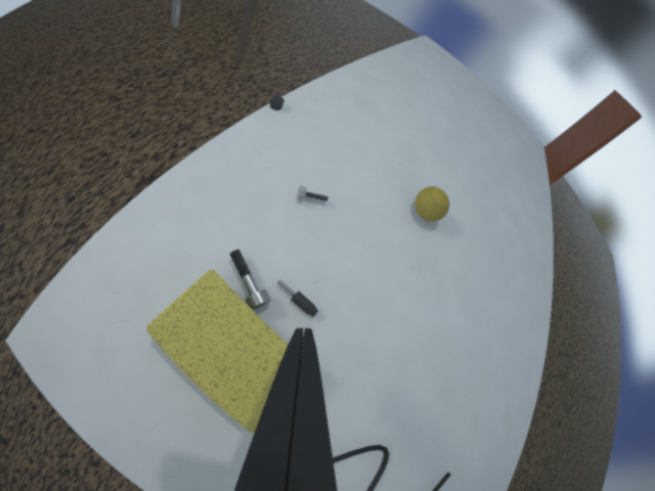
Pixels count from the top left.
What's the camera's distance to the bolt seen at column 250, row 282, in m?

Around 0.219 m

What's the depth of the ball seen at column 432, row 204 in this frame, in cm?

Around 30.9 cm

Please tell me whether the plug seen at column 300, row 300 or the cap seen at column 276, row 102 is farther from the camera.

The cap

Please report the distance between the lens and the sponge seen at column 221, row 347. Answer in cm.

Around 17.9 cm

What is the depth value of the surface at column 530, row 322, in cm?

Around 35.8 cm

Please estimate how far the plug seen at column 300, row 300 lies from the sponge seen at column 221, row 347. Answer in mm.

Around 78 mm

